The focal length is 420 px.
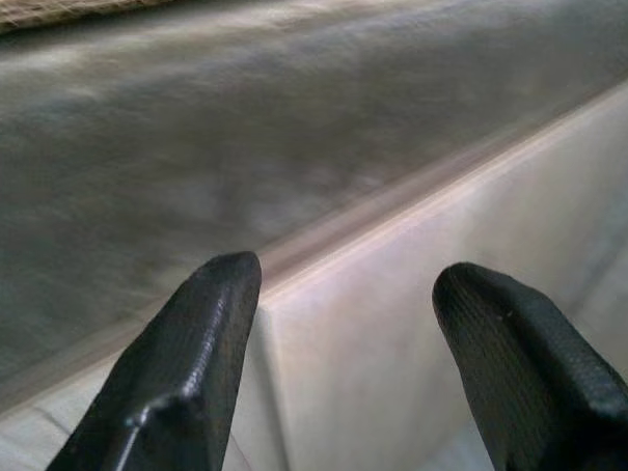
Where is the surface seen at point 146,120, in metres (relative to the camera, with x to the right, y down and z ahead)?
(-0.048, -0.033, 0.122)

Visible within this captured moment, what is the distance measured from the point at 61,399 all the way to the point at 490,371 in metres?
0.161

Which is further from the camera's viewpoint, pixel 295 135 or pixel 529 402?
pixel 295 135

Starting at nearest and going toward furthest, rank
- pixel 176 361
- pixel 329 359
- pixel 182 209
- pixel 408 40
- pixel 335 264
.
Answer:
pixel 176 361
pixel 182 209
pixel 408 40
pixel 335 264
pixel 329 359

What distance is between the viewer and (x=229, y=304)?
76 millimetres

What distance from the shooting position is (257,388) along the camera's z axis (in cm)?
23.4

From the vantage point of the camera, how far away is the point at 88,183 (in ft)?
0.398

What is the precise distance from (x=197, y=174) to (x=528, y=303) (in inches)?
4.25

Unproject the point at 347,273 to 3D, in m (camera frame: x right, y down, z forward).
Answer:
(0.018, 0.020, 0.227)

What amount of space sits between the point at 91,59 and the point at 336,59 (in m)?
0.081

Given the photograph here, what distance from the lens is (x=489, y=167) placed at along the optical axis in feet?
0.910

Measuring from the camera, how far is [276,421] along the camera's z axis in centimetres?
26.9

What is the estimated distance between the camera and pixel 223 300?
0.076 m

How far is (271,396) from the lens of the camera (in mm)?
247

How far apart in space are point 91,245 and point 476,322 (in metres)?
0.114

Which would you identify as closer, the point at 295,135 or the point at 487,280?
the point at 487,280

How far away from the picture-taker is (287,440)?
0.296m

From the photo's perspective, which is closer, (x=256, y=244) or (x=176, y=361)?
(x=176, y=361)

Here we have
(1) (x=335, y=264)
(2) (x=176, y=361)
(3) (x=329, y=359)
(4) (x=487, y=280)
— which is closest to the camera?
(2) (x=176, y=361)

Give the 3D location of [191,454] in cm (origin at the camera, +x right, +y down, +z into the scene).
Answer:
(-1.8, 3.2, 6.2)

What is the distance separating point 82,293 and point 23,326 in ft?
0.062

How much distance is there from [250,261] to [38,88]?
0.077 meters

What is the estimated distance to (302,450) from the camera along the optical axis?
326 millimetres
